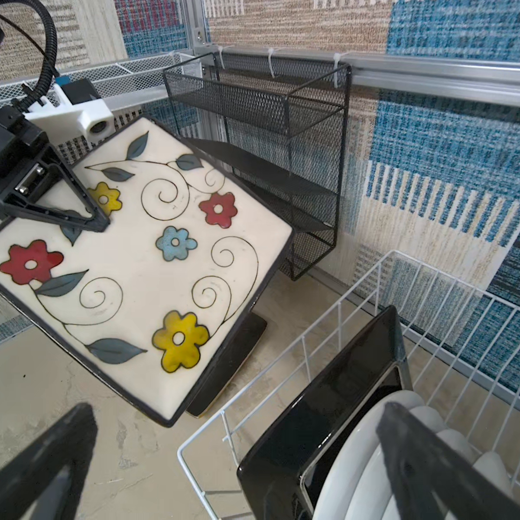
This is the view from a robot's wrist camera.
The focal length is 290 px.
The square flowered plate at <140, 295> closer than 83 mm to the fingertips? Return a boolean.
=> false
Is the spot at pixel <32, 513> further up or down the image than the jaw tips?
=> down
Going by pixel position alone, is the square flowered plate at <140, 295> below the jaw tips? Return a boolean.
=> false
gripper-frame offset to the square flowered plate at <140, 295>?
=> left: 91 mm; down: 59 mm; forward: 160 mm
